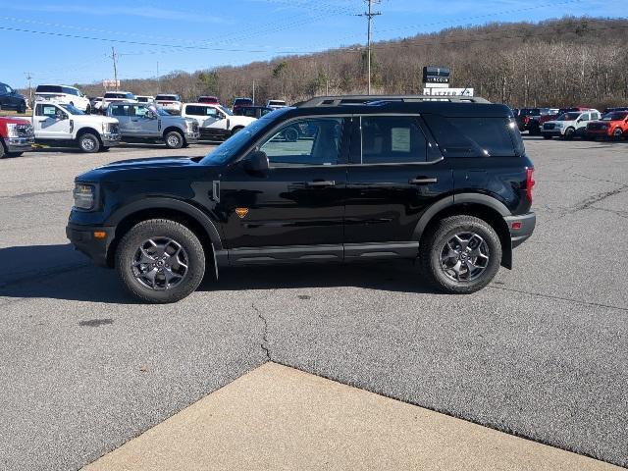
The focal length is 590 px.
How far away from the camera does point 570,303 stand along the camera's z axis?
5387 mm

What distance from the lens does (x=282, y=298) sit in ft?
18.1

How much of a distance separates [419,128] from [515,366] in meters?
2.53

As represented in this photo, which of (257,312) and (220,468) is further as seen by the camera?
(257,312)

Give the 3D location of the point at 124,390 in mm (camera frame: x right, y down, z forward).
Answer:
(-1197, 974, 3703)

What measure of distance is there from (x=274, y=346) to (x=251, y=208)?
4.76 feet

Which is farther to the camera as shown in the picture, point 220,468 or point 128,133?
point 128,133

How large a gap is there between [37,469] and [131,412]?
0.62 m

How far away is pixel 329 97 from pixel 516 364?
3.11m

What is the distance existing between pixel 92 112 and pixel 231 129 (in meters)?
18.2

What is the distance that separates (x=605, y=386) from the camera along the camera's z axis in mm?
3730

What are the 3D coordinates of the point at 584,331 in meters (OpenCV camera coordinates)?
(2.15, 0.76, 4.68)

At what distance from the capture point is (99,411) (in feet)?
11.3

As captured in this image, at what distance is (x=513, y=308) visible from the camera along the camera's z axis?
5.27 meters

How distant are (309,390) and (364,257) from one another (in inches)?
80.9

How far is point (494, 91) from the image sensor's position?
252 feet

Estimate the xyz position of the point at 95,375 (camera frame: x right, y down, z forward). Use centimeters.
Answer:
(-145, 93, 391)

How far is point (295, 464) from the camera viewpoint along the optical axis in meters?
2.94

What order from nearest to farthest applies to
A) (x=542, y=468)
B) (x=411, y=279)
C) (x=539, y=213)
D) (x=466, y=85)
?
(x=542, y=468) < (x=411, y=279) < (x=539, y=213) < (x=466, y=85)

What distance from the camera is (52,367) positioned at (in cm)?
403

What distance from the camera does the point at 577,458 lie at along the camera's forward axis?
2.99 metres

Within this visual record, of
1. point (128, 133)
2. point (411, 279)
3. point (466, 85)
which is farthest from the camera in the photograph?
point (466, 85)

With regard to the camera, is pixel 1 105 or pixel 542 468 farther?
pixel 1 105
